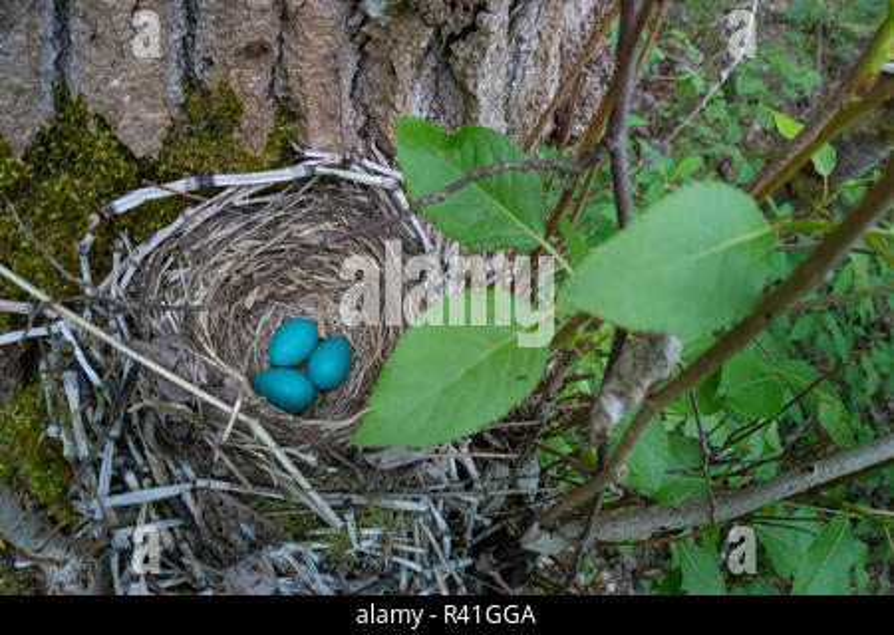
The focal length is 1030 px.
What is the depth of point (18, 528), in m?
0.360
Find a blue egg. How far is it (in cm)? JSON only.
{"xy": [285, 389], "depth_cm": 45.9}
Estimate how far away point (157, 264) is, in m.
0.403
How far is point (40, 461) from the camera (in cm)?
37.4
